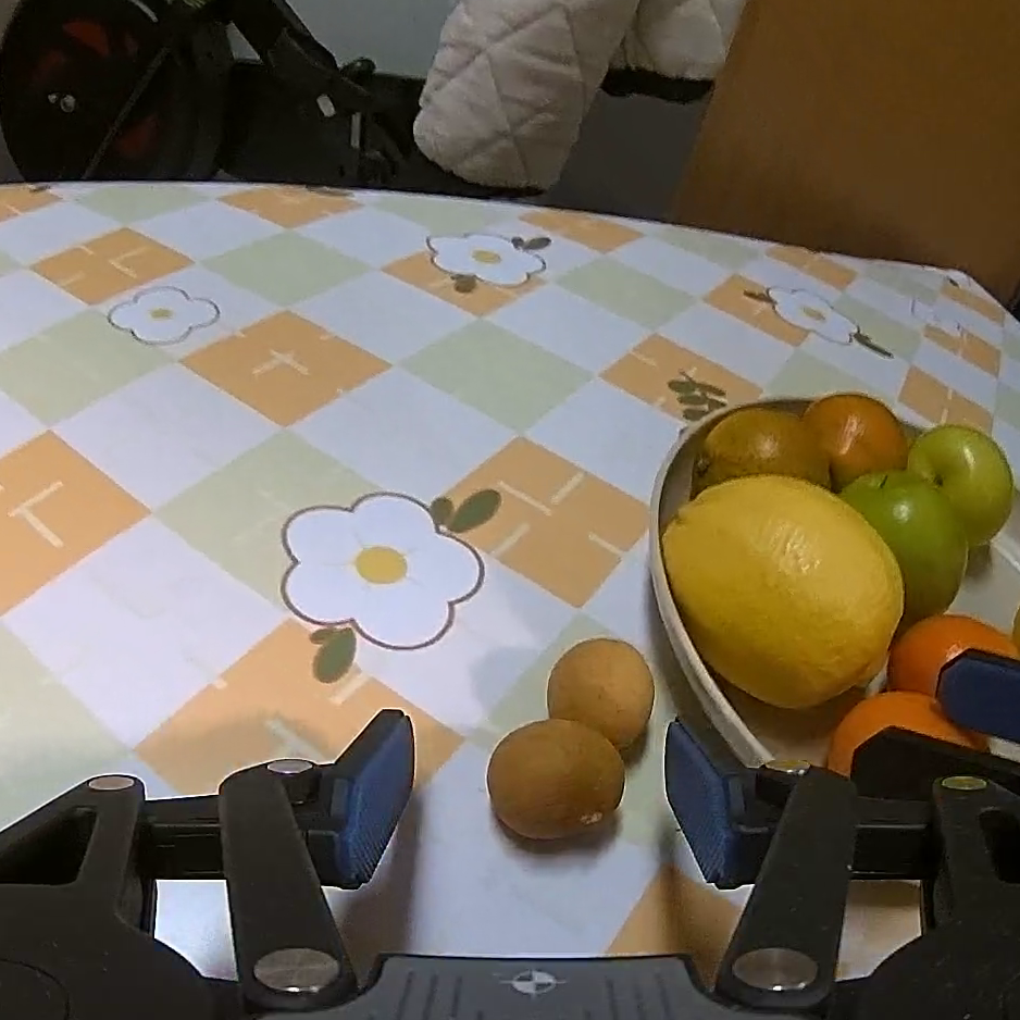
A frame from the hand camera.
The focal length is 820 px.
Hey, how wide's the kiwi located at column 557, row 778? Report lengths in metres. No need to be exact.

0.03

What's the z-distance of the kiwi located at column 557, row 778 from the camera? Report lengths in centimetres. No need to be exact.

16

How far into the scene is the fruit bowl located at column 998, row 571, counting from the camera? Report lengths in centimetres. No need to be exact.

27

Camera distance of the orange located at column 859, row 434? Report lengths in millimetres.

251

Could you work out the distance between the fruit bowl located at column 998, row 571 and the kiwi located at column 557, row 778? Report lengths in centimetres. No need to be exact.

21

